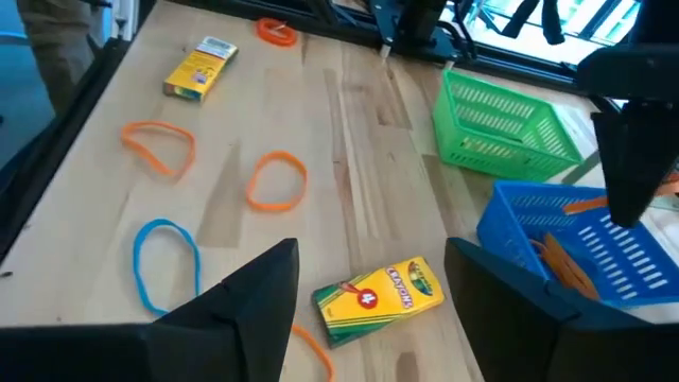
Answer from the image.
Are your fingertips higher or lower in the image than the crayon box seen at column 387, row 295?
higher
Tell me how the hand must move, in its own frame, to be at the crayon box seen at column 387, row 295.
right: 0.019 m, down: 0.102 m, forward: 0.109 m
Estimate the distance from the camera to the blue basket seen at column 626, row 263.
0.318 m
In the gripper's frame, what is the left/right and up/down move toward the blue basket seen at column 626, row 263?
right: 0.251 m, down: 0.120 m
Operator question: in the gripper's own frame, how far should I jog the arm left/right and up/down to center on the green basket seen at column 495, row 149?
right: 0.146 m, down: 0.030 m
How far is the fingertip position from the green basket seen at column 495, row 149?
0.297 m
